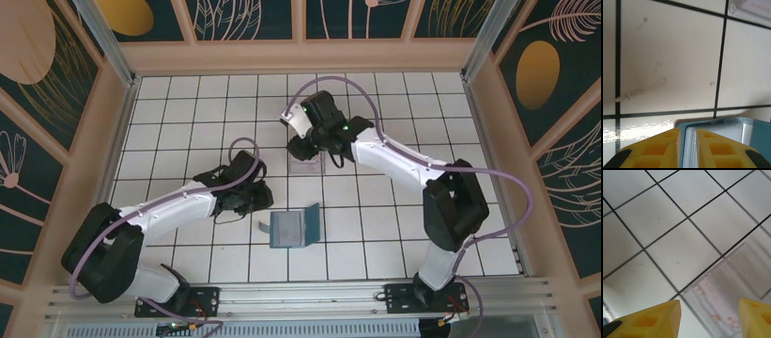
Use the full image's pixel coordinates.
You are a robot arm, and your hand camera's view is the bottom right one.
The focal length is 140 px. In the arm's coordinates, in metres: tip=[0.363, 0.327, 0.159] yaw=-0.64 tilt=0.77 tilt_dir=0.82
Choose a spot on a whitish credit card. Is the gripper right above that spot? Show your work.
Whitish credit card: at (715, 310)
Where the gripper would land: (699, 302)
Offset right in the image ≈ 0.025 m
Offset up in the image ≈ -0.013 m
Image right, in the arm's axes = (cos(yaw), sin(yaw)) = (cos(-0.64), sin(-0.64)) = (0.802, -0.597)
Image up, in the arm's axes = (-sin(yaw), cos(yaw)) = (0.597, 0.802)
Move = offset right × image right + offset up × image up = 0.025 × (0.802, -0.597) + (-0.013) × (0.597, 0.802) = (0.012, -0.025) m
Goal = tip + move = (0.363, 0.327) + (0.012, -0.025) = (0.375, 0.302) m
Distance to move = √(0.012² + (-0.025)²) = 0.028 m
Lined up (within 0.02 m)? 0.028 ≥ 0.02, so no
